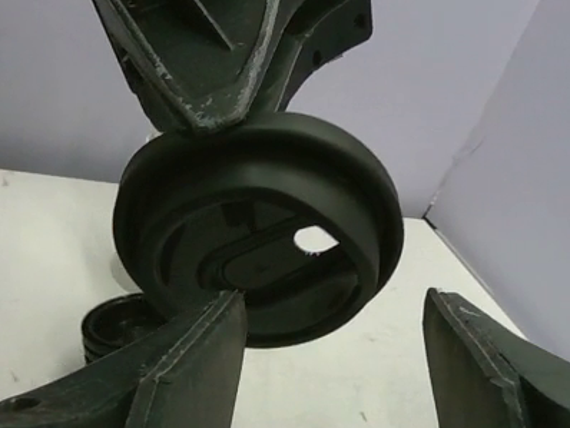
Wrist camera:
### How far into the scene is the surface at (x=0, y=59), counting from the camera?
662 millimeters

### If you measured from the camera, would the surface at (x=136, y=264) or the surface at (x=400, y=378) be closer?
the surface at (x=136, y=264)

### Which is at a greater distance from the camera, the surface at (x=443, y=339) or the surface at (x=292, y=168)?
the surface at (x=292, y=168)

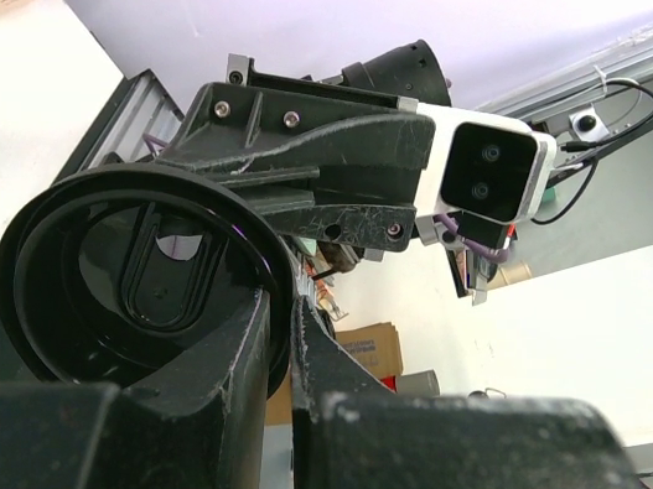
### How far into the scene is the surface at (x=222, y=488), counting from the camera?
72 millimeters

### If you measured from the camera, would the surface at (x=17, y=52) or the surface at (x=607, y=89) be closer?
the surface at (x=17, y=52)

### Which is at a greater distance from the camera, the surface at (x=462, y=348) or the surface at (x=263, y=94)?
the surface at (x=462, y=348)

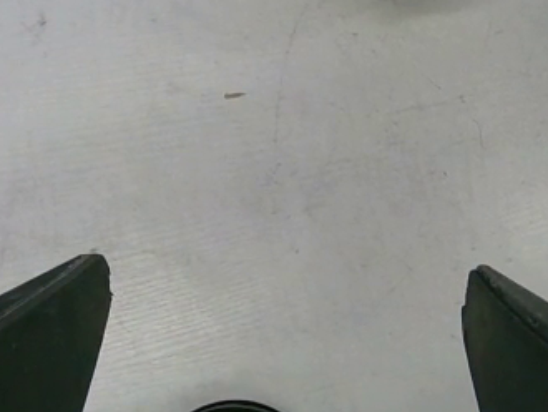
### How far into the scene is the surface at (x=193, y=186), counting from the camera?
381 millimeters

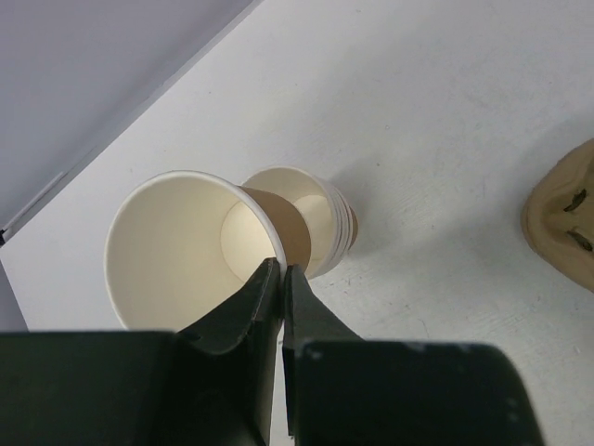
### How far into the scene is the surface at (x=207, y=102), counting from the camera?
453 millimeters

